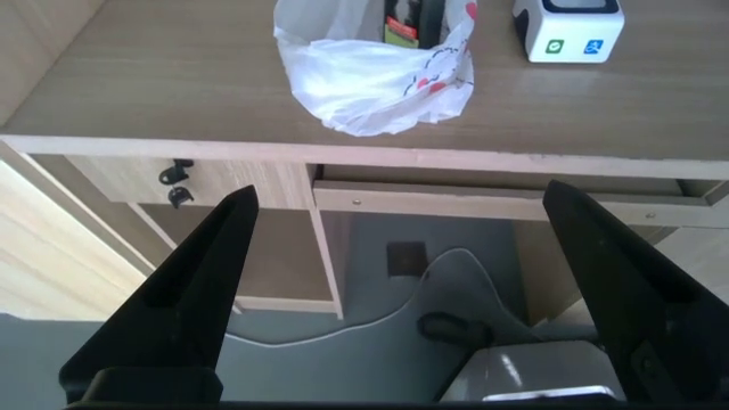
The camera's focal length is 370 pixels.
**ok so the point at (96, 321) and the point at (203, 286), which one is further away from the camera in this shot**
the point at (96, 321)

**Depth reading at the point at (600, 194)?**
48.3 cm

**How far does the camera sit from the point at (371, 374)?**
91.3 cm

